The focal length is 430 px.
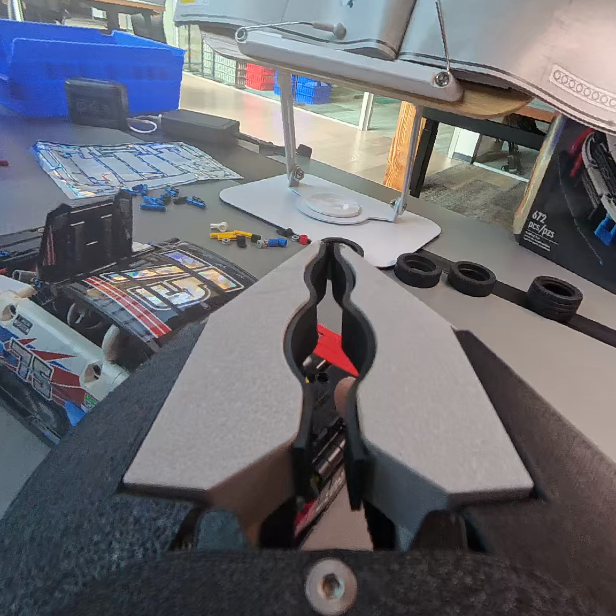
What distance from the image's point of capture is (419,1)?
32.9cm

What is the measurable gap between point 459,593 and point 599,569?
2.0 cm

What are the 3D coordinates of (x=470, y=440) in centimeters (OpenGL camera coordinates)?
(2.7, -2.2, -7.1)

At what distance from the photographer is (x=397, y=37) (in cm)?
33.7

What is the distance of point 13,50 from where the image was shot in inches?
22.51

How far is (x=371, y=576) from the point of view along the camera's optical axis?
2.05 inches

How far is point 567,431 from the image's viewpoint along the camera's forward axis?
0.234ft

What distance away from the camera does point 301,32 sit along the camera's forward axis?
1.226 ft

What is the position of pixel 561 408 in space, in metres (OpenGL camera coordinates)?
(0.168, -0.065, -0.276)

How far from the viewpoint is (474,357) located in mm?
86

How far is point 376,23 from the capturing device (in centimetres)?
33.4

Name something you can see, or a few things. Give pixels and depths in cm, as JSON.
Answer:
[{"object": "half-built car", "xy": [81, 299], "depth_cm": 19.8}]

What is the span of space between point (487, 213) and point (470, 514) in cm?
291.3
